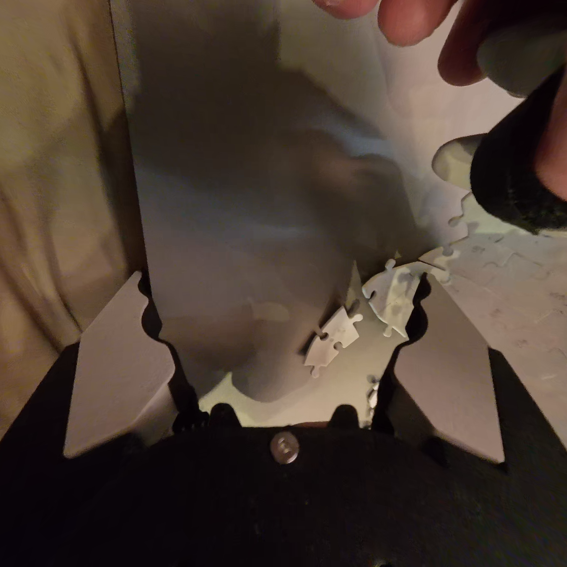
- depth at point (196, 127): 9.1 cm.
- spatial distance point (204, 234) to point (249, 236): 1.9 cm.
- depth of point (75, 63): 8.8 cm.
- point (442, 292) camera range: 10.3 cm.
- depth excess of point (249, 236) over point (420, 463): 6.3 cm.
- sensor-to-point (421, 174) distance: 12.2 cm.
